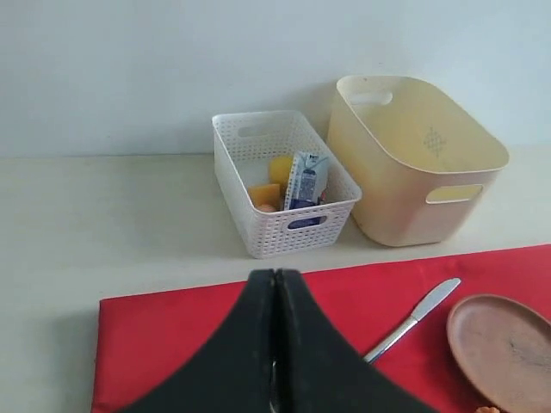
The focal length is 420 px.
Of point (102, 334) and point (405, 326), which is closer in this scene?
point (102, 334)

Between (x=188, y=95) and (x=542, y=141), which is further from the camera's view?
(x=542, y=141)

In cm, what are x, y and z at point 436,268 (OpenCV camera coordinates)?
(21.0, 10.4, 55.1)

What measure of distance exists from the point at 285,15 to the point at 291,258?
323 millimetres

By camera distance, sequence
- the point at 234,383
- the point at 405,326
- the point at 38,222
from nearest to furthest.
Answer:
the point at 234,383, the point at 405,326, the point at 38,222

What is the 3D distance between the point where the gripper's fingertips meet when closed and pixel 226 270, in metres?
0.405

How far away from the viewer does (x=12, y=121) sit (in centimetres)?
58.5

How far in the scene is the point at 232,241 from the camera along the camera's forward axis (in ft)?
1.811

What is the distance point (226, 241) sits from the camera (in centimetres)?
55.1

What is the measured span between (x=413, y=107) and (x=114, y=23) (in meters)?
0.464

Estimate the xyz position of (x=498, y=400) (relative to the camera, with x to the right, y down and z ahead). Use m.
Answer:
(0.222, 0.212, 0.424)

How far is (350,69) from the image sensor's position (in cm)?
64.9

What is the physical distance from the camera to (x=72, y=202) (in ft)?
1.864

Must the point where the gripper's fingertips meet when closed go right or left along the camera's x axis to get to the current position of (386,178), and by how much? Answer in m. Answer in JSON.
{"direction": "right", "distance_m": 0.136}

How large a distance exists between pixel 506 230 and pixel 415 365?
0.306 metres

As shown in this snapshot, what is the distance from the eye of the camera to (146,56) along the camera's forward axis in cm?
56.5

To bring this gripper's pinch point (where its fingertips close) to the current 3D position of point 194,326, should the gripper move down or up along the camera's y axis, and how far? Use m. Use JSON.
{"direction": "down", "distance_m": 0.111}

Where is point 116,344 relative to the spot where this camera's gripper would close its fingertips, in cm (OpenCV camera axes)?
(-15.0, 11.7, 28.4)

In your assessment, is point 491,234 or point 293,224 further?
point 491,234

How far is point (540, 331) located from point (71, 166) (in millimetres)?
648

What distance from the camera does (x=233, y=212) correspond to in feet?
1.884

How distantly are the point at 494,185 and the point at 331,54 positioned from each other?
14.41 inches

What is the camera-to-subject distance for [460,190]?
54.6cm

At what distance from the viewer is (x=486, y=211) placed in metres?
0.675

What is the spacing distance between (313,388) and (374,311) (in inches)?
17.95

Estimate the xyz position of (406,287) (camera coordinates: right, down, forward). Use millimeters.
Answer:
(163, 123, 523)

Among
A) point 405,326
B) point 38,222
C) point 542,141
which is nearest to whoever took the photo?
point 405,326
